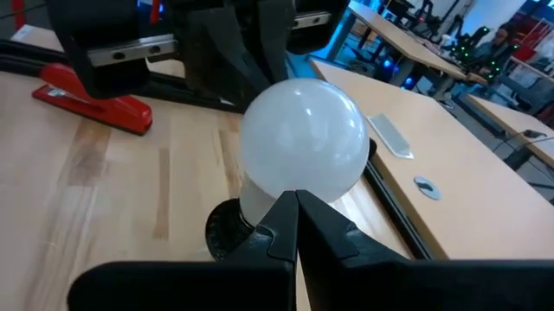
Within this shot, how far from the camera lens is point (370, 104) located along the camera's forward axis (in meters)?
0.993

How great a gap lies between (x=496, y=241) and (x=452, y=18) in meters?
4.014

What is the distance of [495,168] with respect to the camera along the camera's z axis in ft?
3.379

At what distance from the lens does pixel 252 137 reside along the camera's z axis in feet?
0.444

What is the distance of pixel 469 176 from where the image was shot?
0.876m

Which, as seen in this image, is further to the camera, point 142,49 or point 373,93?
point 373,93

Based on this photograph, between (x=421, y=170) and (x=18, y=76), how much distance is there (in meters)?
0.906

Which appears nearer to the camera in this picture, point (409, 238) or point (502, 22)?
point (409, 238)

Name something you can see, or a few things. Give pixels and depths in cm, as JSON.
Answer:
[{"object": "bulb", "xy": [303, 142], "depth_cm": 12.9}]

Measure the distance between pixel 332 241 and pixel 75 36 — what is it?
0.515 feet

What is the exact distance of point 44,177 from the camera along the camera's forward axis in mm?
360

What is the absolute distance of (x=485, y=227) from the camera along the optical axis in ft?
2.252

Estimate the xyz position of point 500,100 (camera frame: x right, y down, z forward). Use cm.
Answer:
(320.8, -74.2, 398.9)

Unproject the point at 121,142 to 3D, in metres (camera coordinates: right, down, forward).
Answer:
(-0.249, -0.017, 0.452)

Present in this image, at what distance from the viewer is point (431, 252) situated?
0.569 metres

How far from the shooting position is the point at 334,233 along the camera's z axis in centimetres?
7.1

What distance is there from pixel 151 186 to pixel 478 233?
714mm

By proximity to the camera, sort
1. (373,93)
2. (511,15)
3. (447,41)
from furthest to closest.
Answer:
(511,15), (447,41), (373,93)
